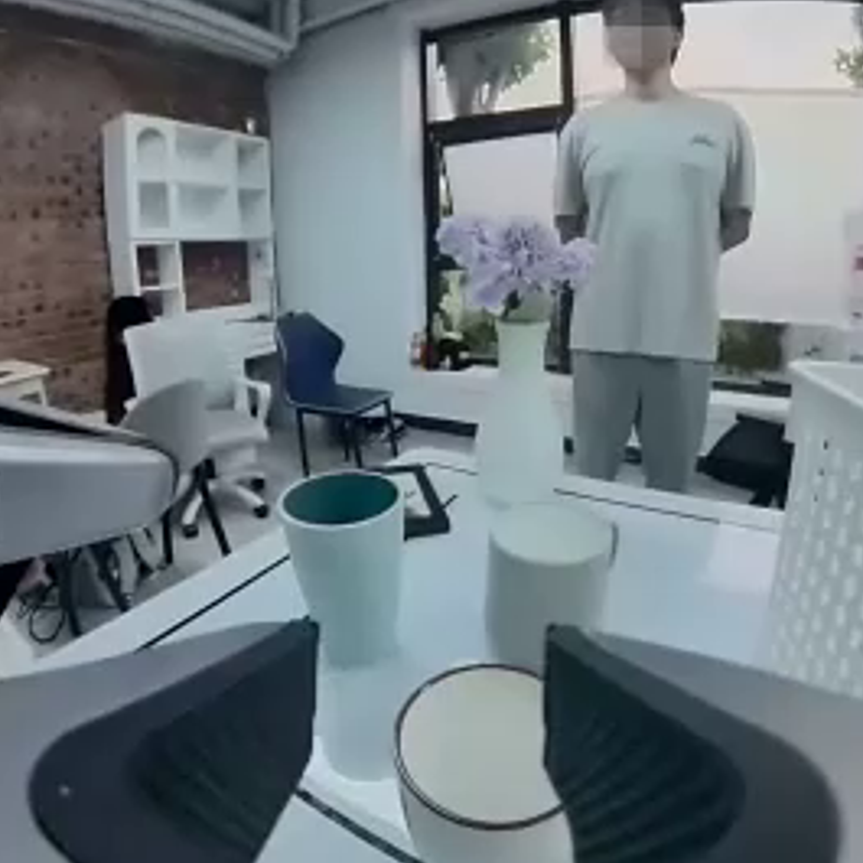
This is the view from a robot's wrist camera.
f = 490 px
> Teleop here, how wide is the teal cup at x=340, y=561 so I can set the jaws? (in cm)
Around 6.5 centimeters across.
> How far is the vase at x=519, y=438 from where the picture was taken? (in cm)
52.0 centimeters from the camera.
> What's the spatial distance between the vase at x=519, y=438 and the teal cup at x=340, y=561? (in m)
About 0.285 meters, straight-line.
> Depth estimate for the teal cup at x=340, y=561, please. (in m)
0.281 meters, roughly.
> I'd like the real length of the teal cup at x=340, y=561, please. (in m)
0.136 meters end to end.
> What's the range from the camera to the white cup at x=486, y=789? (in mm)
I'd estimate 140 millimeters.
